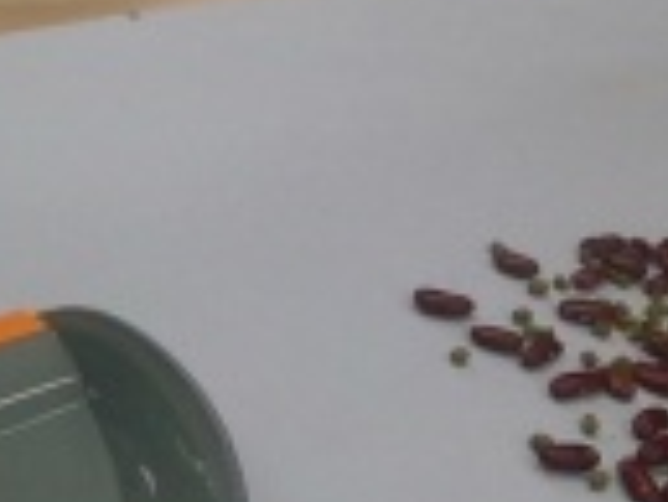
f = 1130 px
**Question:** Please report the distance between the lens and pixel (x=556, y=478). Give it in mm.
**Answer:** 264 millimetres

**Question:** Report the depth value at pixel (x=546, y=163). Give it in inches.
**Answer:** 16.1 inches

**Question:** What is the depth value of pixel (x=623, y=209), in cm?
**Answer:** 38.4 centimetres

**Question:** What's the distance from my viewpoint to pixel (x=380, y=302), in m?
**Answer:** 0.317 metres

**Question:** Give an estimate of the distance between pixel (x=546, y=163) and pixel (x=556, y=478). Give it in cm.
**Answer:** 17.0 centimetres

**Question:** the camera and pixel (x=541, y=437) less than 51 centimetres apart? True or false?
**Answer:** true

